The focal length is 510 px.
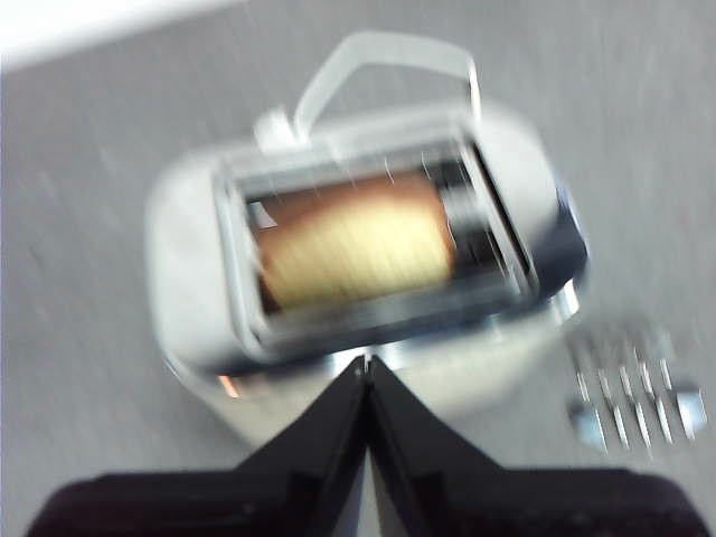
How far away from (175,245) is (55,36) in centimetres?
47.6

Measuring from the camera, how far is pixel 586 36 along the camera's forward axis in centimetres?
63.3

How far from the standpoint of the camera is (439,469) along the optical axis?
0.253 ft

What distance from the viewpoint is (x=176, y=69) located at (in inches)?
23.82

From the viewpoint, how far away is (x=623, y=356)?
448 millimetres

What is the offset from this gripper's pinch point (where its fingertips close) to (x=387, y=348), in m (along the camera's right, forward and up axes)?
(0.011, 0.129, -0.014)

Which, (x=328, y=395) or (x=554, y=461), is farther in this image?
(x=554, y=461)

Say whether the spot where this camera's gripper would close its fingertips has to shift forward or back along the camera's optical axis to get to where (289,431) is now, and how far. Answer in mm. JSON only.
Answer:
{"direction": "back", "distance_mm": 42}

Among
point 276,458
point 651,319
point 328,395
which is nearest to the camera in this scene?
point 276,458

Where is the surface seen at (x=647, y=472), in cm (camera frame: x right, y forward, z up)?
(22.3, 40.5, -16.2)

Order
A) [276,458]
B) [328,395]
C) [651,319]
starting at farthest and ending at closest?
[651,319]
[328,395]
[276,458]

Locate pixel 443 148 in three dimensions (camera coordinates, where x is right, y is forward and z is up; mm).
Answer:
(50, 327, 78)

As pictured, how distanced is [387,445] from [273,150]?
0.27 metres

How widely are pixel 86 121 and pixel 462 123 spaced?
450 millimetres

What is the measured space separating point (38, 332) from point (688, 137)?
68.7 centimetres

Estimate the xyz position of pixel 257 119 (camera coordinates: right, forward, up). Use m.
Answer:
(-0.122, 0.571, 0.168)

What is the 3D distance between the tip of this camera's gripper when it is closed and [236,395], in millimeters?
147

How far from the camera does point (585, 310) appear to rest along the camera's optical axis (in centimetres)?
46.9

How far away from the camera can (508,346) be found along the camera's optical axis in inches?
11.36

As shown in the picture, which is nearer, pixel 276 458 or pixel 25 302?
pixel 276 458

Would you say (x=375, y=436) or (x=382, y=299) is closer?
(x=375, y=436)

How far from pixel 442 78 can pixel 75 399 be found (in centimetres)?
50.1

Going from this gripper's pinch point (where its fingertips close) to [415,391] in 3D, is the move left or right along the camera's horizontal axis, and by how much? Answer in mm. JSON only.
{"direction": "right", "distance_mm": 31}

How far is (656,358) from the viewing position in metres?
0.45

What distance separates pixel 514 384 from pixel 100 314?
0.37m

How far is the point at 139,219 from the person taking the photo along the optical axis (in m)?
0.51

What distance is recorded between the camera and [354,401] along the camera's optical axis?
0.338ft
